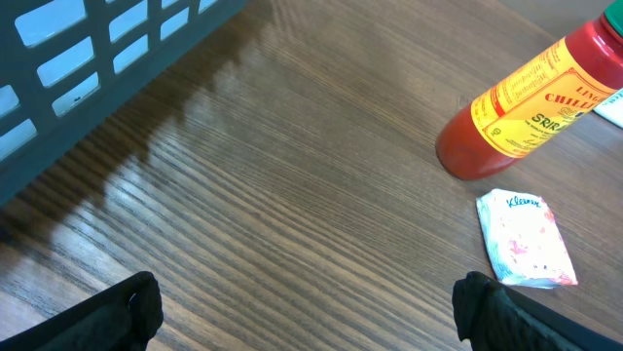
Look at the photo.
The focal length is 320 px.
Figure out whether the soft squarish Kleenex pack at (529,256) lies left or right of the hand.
Right!
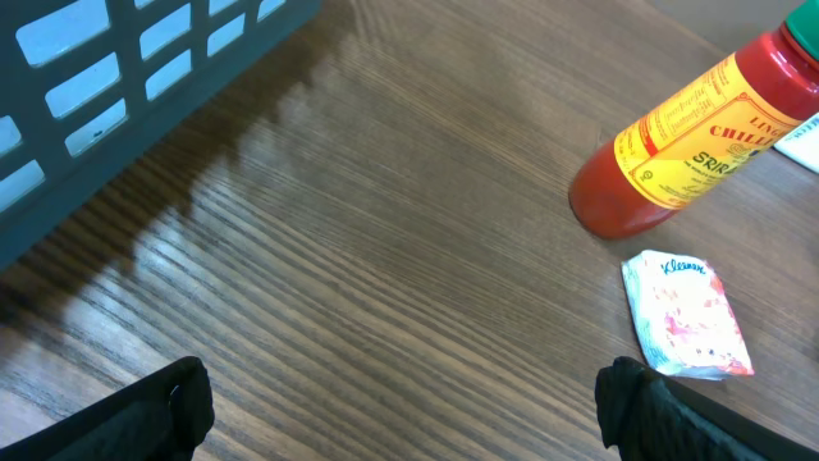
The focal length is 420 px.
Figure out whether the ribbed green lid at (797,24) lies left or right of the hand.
Right!
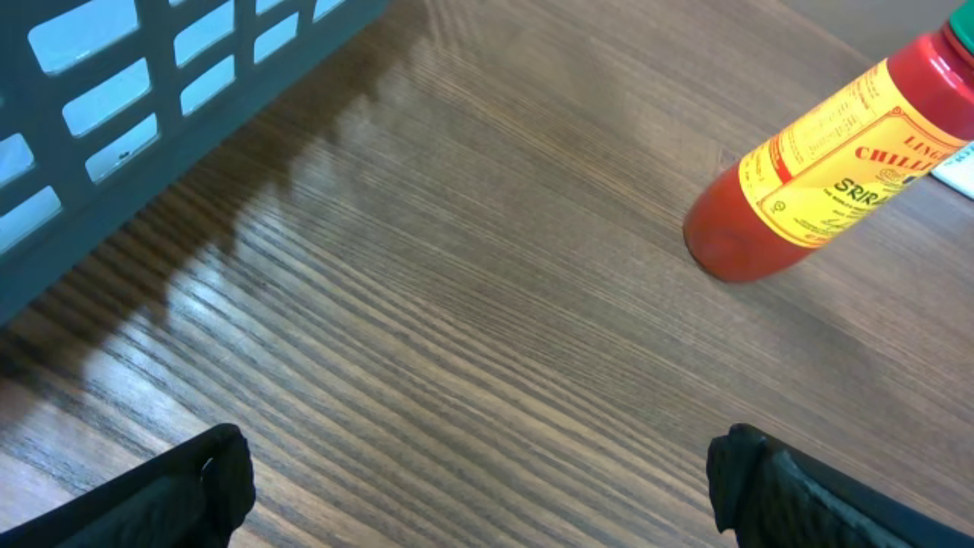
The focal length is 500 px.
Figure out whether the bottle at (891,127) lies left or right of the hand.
Right!
